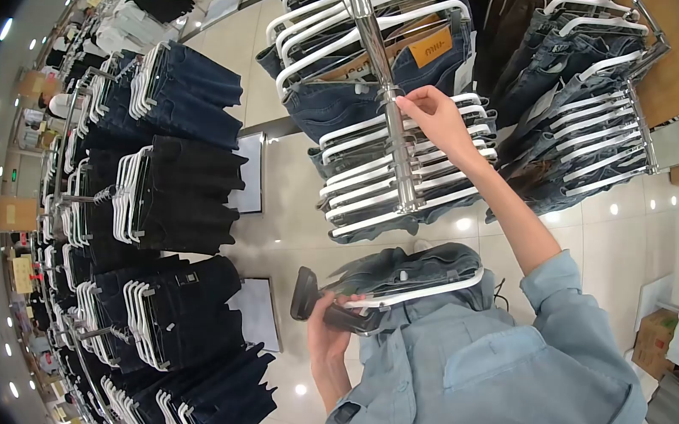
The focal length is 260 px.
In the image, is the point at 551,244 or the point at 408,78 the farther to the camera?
the point at 408,78

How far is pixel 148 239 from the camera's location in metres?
0.835

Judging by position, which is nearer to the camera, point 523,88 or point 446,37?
point 446,37

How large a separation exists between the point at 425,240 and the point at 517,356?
1377 mm

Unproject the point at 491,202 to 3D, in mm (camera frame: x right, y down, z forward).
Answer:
(219, -15, 335)

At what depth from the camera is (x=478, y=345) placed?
0.777ft

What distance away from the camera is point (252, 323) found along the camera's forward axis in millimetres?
1791

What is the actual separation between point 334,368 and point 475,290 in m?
0.309

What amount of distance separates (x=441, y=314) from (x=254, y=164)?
173.3 centimetres

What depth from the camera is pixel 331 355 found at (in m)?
0.389

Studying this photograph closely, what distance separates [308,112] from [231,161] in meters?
0.870

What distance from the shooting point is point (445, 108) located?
1.079ft

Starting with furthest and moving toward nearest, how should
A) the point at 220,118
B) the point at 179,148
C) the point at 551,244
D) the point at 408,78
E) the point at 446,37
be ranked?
1. the point at 220,118
2. the point at 179,148
3. the point at 408,78
4. the point at 446,37
5. the point at 551,244

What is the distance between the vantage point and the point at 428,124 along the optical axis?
34.0 centimetres

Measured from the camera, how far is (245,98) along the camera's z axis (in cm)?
189.9

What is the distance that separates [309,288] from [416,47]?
0.452m

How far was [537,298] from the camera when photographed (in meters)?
0.283

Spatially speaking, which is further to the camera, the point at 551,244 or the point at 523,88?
the point at 523,88

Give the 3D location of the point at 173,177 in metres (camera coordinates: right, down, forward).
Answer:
(-0.665, -0.138, 0.889)

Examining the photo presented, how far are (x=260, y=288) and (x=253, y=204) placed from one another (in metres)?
0.617

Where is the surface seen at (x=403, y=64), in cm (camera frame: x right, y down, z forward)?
(10.9, -26.8, 41.0)

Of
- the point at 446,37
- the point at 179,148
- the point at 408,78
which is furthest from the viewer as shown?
the point at 179,148

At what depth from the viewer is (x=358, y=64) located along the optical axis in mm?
415
